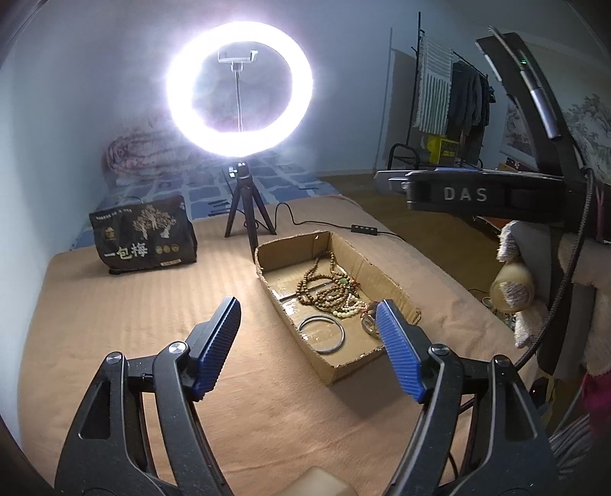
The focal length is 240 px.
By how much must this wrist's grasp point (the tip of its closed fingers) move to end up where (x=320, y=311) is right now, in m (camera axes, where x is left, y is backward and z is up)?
(-0.023, -0.245, -0.083)

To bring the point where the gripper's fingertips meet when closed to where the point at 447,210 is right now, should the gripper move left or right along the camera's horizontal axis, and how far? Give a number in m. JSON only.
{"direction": "right", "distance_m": 0.067}

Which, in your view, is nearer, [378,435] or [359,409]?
[378,435]

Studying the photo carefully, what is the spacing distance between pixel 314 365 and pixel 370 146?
7.143ft

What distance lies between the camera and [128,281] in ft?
1.28

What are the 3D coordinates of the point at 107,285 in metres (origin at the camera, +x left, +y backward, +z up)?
(0.431, -0.365, -0.097)

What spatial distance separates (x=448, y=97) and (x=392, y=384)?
2.40 m

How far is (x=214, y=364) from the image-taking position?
0.08 m

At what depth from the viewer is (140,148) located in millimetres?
857

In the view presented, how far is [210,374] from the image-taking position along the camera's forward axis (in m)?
0.08

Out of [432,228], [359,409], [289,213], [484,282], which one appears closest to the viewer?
[359,409]

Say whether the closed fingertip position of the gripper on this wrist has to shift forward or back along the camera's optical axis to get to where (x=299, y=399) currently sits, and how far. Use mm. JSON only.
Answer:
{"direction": "forward", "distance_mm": 120}

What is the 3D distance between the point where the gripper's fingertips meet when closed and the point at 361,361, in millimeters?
184

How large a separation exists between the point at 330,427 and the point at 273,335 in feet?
0.54

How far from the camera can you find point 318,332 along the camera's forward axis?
336 millimetres

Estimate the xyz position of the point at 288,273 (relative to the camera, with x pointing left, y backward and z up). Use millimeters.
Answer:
(33, -448, -63)

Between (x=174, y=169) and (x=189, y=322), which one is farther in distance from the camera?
(x=174, y=169)

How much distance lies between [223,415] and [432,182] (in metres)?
0.32

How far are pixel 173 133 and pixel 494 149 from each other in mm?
3204

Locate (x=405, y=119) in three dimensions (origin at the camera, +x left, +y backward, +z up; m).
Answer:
(-1.025, -2.046, 1.249)

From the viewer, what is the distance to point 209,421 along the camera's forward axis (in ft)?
0.68

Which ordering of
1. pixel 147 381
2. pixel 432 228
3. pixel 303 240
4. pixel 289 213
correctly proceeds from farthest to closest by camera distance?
pixel 432 228 → pixel 289 213 → pixel 303 240 → pixel 147 381

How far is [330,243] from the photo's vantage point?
1.597ft

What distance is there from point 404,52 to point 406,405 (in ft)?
8.68

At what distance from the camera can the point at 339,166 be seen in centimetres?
206.6

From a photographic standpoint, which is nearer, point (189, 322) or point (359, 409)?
point (359, 409)

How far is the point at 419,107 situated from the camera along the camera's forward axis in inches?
61.94
